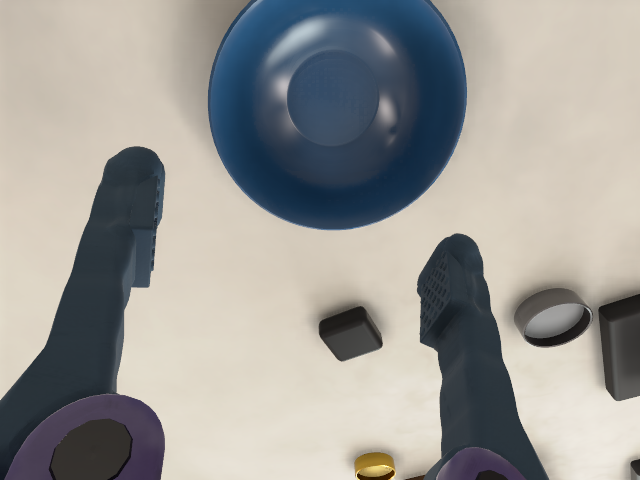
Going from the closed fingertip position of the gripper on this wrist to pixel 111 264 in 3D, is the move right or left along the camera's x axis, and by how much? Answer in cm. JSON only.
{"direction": "left", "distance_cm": 4.1}

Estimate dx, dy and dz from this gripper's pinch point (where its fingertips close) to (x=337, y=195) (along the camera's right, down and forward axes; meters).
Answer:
(0.016, -0.021, 0.081)

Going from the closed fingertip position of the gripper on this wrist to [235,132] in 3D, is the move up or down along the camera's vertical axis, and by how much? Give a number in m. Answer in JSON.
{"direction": "up", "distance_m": 0.050}

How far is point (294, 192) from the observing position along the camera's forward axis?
0.693 ft

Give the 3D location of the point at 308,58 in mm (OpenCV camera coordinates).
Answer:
(-6, -97, 191)

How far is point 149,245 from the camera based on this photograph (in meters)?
0.093

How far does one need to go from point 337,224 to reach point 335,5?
107 mm

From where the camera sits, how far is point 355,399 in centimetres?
38.7

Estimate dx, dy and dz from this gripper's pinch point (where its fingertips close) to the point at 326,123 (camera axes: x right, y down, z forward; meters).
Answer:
(0.009, -0.063, 0.076)

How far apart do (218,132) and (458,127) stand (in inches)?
4.51

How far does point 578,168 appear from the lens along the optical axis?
0.782 feet

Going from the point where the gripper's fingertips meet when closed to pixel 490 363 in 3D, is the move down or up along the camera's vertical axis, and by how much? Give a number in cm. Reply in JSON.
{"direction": "down", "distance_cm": 3.7}

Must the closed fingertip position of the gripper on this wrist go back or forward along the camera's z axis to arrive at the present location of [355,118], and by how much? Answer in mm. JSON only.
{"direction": "forward", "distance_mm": 74}

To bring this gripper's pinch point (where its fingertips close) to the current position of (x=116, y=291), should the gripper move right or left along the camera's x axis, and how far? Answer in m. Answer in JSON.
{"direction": "left", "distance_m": 0.037}

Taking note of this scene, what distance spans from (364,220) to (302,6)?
10.9 cm

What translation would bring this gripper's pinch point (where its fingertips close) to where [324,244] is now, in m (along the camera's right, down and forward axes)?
(0.009, 0.009, 0.134)

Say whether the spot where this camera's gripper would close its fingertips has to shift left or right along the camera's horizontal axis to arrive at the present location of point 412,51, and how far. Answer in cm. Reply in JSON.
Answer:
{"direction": "right", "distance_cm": 5.2}

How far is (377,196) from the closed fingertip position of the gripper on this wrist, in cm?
8.4

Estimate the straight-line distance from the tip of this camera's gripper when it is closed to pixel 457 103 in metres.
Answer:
0.096

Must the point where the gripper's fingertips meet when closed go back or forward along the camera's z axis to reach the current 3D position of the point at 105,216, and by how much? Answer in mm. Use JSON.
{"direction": "back", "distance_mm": 44}
